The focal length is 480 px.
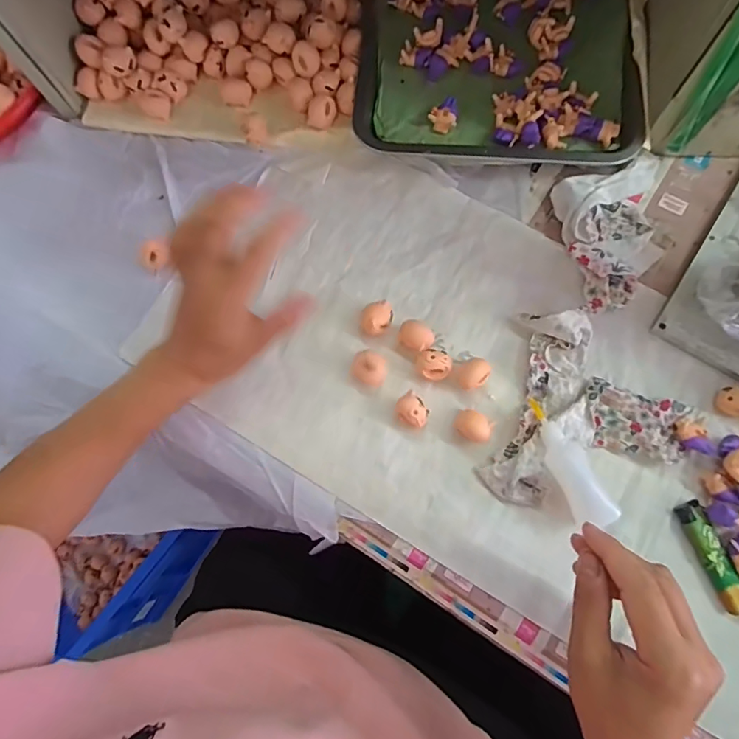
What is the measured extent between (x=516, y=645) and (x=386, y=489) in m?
0.152

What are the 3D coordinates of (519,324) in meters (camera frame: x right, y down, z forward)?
(0.131, -0.039, 0.421)

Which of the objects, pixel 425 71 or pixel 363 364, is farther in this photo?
pixel 425 71

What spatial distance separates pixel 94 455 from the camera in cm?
36.4

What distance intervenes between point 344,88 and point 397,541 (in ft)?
1.364

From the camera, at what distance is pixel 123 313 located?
1.436ft

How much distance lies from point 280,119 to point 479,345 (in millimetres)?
293

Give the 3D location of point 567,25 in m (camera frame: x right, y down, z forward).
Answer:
(0.188, -0.327, 0.460)

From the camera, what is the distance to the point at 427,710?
1.277ft

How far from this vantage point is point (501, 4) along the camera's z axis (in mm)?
480

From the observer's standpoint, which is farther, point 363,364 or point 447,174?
point 447,174

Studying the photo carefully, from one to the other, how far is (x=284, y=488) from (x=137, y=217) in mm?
288

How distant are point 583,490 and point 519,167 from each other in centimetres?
30.2

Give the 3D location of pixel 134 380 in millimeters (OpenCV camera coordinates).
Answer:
(-178, 9, 367)

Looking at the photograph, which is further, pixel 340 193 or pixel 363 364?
pixel 340 193

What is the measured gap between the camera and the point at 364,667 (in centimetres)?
40.1

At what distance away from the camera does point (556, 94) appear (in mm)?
445

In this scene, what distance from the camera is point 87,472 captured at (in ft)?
1.197

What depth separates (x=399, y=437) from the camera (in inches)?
16.01

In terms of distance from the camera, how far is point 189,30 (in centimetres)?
46.1

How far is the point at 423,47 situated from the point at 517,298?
0.861 feet

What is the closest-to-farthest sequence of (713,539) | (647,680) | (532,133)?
(647,680) < (713,539) < (532,133)

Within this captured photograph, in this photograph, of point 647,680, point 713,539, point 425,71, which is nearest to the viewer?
point 647,680
